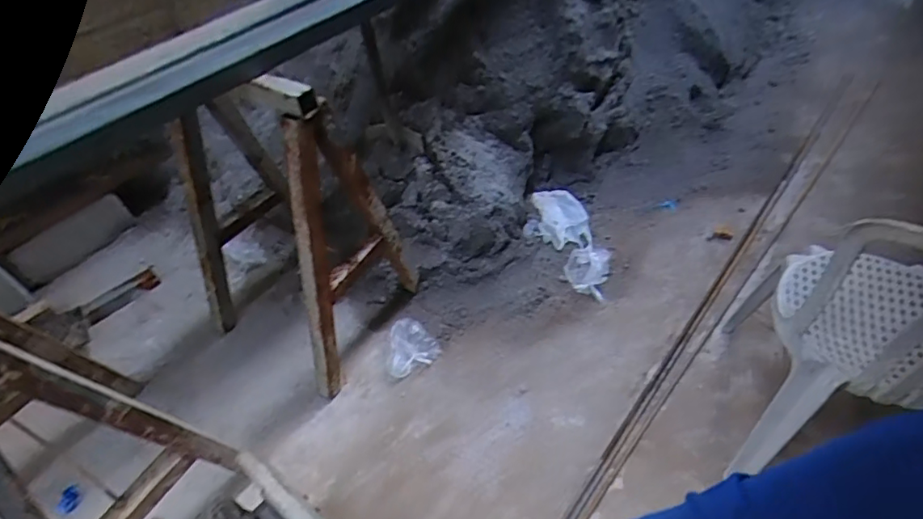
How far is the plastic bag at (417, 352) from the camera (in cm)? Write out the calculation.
Edges: (405, 317), (405, 377)
Physical size ≈ 18.5 cm
Size in the image = 377 - 317 = 60 px
Focal length ≈ 540 px
Depth = focal length * physical size / size in the image = 540 * 18.5 / 60 = 166.5 cm
